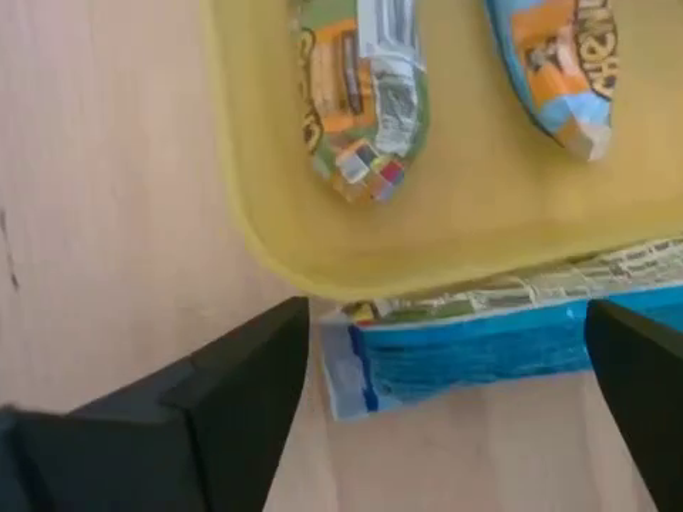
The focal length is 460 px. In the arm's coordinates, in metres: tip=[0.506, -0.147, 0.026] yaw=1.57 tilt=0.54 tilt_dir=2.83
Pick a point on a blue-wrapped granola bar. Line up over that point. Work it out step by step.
Blue-wrapped granola bar: pixel (520, 349)
Spot straight below the gripper: (447, 331)
Gap right in the picture ≈ 0.017 m
Gap up in the picture ≈ -0.004 m
Picture right, in the arm's axes = (cos(yaw), sin(yaw)) = (cos(1.57), sin(1.57)) = (0.001, 1.000)
Picture up, in the arm's axes = (-sin(yaw), cos(yaw)) = (-1.000, 0.001)
Move = gap right × picture right + gap up × picture up = 0.017 × (0.001, 1.000) + (-0.004) × (-1.000, 0.001) = (0.004, 0.017) m
Target = tip + move = (0.506, -0.147) + (0.004, 0.017) = (0.510, -0.130) m
Distance to move = √(0.004² + 0.017²) = 0.017 m
Lined up before moving (within 0.02 m)? 0.017 < 0.02, so yes
